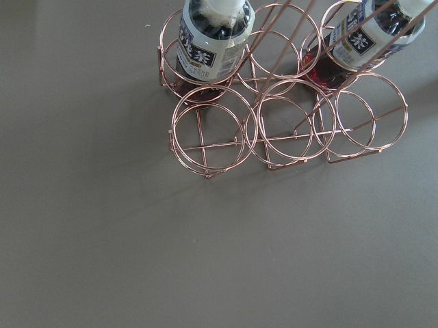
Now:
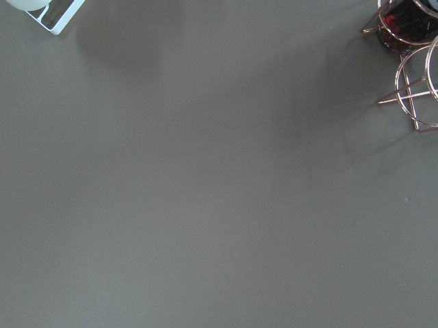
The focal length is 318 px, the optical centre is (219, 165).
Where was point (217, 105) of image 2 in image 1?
[13, 139]
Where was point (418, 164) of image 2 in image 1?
[207, 208]
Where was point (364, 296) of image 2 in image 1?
out of view
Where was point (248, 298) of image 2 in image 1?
out of view
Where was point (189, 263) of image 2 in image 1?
out of view
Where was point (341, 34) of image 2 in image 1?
[145, 85]
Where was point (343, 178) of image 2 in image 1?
[136, 219]
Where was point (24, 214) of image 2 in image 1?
out of view
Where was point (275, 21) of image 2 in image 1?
[83, 65]
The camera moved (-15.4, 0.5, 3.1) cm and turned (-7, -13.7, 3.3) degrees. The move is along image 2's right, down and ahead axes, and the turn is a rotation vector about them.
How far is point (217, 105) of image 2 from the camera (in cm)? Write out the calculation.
In image 1: (13, 139)
Lens distortion: small
Corrected for the turn = (13, 139) rotated by (7, 13.7, -3.3) degrees = (104, 113)
Disparity in x = 104 − 217 = -113 px
Pixels from centre = 104 − 219 = -115 px
Depth = (focal length × move right − pixels from centre × move ahead) ÷ disparity = (318 × (-15.4) − (-115) × 3.1) ÷ (-113) = (-4897.2 − (-356.5)) ÷ (-113) = -4540.7 ÷ (-113) = 40.2 cm
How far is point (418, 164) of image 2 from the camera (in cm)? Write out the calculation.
In image 1: (207, 208)
Lens distortion: small
Corrected for the turn = (207, 208) rotated by (7, 13.7, -3.3) degrees = (285, 168)
Disparity in x = 285 − 418 = -133 px
Pixels from centre = 285 − 219 = 66 px
Depth = (focal length × move right − pixels from centre × move ahead) ÷ disparity = (318 × (-15.4) − 66 × 3.1) ÷ (-133) = (-4897.2 − 204.6) ÷ (-133) = -5101.8 ÷ (-133) = 38.4 cm
